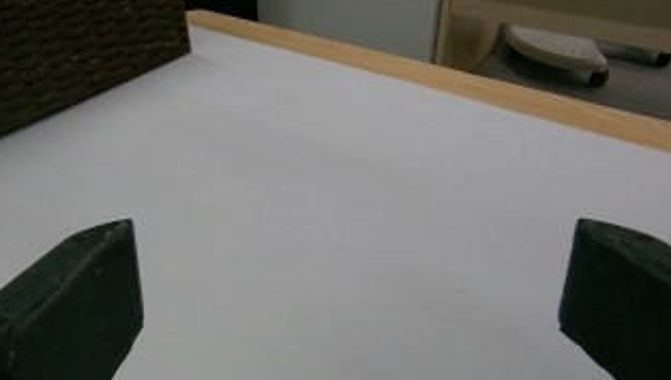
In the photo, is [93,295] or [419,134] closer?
[93,295]

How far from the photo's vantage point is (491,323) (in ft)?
0.841

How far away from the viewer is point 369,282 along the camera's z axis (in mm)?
279

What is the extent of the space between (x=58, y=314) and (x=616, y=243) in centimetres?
9.2

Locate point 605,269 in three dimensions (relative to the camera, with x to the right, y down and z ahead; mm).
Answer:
(48, 14, 85)

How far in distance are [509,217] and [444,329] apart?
10.7 cm

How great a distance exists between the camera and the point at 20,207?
1.096ft

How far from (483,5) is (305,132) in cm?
125.1

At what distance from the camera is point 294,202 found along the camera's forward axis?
13.24 inches

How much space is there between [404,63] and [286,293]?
382 mm

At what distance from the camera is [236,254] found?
29.7cm

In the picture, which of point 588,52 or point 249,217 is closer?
point 249,217

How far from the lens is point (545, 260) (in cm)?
29.2

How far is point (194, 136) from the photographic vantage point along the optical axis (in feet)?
1.345

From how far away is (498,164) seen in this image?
372 mm

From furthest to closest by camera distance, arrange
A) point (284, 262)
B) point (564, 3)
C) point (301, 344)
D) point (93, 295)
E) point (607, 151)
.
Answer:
1. point (564, 3)
2. point (607, 151)
3. point (284, 262)
4. point (301, 344)
5. point (93, 295)

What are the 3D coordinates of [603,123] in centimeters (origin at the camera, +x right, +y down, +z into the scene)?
(25.0, -6.2, 45.2)

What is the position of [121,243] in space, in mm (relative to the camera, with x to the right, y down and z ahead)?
(-39, 10, 82)

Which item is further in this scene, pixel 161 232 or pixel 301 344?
pixel 161 232

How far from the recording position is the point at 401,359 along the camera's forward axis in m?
0.238

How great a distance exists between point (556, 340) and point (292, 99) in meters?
0.312

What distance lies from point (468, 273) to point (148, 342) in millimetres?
188

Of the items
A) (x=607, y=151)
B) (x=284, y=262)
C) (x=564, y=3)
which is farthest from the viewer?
(x=564, y=3)
